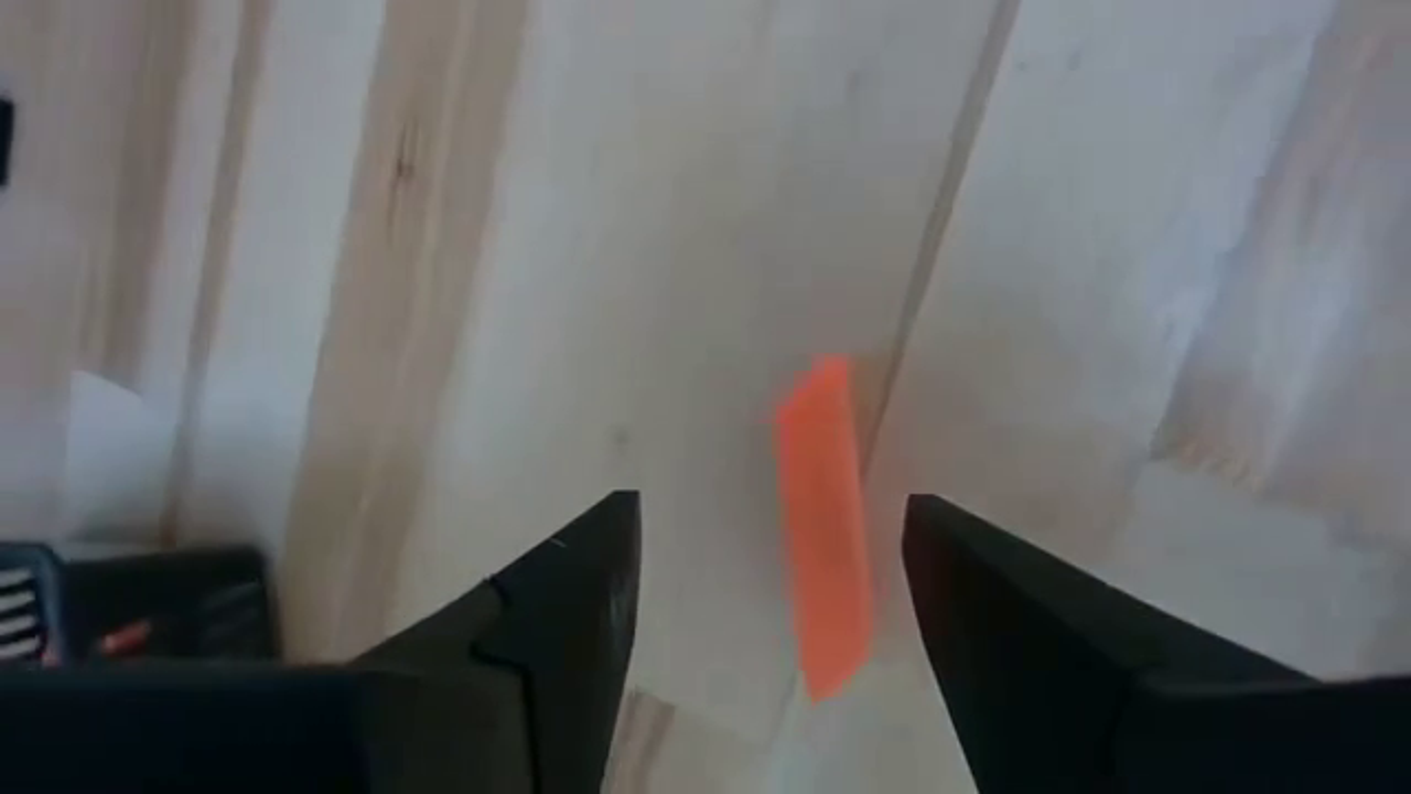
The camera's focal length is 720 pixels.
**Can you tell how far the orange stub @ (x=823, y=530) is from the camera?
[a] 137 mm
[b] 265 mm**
a

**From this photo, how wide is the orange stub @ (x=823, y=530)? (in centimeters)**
1.6 cm

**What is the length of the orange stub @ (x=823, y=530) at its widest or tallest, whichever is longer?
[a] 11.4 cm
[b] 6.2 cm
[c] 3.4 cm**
b

